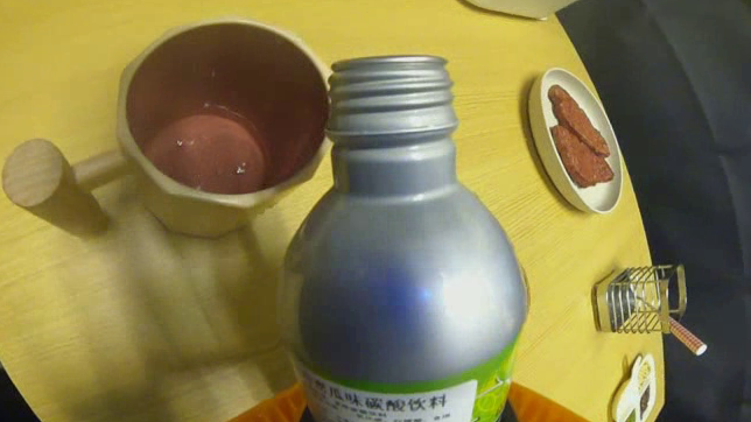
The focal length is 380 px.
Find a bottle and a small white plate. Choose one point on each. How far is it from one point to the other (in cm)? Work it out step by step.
Bottle: pixel (406, 268), depth ≈ 7.3 cm
Small white plate: pixel (542, 140), depth ≈ 36.9 cm
Offset in the image plane ≈ 18.1 cm
Depth offset = 36.9 - 7.3 = 29.6 cm
Straight-line distance = √(offset in the image plane² + depth offset²) = √(18.1² + 29.6²) = 34.7 cm
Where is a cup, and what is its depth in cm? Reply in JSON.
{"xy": [225, 122], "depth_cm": 19.3}
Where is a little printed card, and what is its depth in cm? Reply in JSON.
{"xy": [634, 396], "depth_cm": 43.6}
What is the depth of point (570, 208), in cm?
40.2
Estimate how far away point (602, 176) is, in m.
0.41
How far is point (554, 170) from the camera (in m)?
0.37
